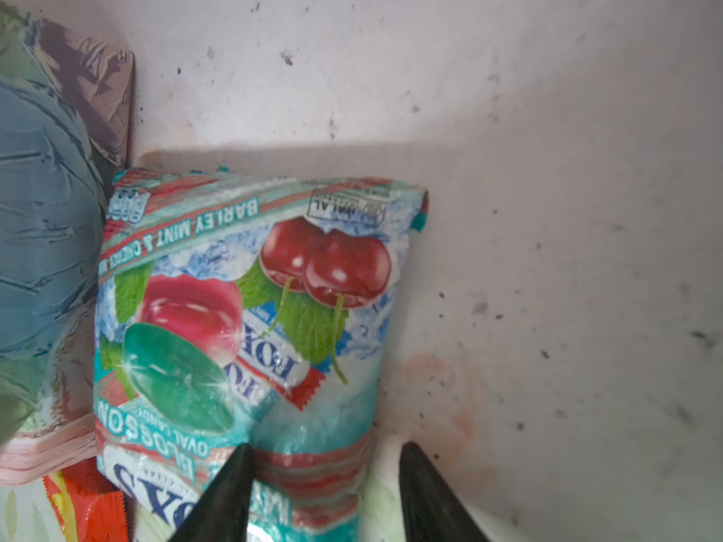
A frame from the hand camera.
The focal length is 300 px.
closest to cam between the spot at (85, 246) and the spot at (379, 53)? spot at (379, 53)
i need the depth for the spot at (43, 117)
In metres, please. Just the number. 0.102
Say the depth of the spot at (541, 220). In metres, please. Just the number. 0.083
Report the depth value at the spot at (316, 165). In metres, please. Just the number. 0.103
Where along the depth axis is the spot at (11, 505), counting from the camera in metres? Just the number. 0.232
What's the camera's distance to the spot at (654, 206) in metres? Just the number. 0.076
Please compute the straight-line distance between the spot at (11, 505) and the spot at (541, 220). In metres, please. Just the number. 0.445
